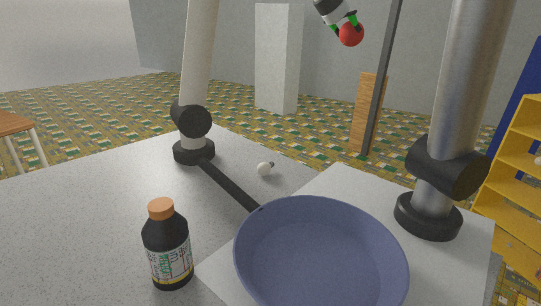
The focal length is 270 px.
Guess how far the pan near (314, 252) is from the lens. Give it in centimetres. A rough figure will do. 43
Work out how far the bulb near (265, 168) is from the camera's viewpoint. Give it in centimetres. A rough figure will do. 61
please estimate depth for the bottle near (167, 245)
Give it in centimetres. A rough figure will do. 33
